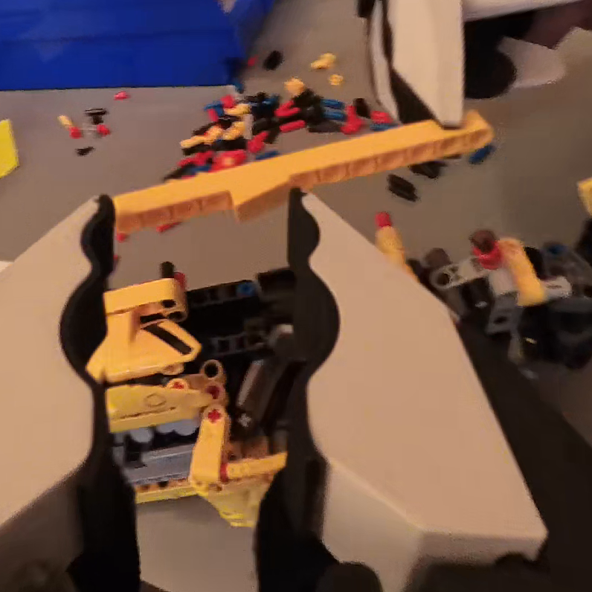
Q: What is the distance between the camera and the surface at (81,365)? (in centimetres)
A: 8.8 cm
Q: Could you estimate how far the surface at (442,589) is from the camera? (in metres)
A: 0.067 m
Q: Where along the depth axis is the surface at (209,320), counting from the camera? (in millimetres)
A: 207 mm
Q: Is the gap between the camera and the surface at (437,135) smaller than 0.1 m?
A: no
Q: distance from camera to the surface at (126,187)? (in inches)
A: 15.9 in
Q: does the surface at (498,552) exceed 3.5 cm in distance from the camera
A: yes
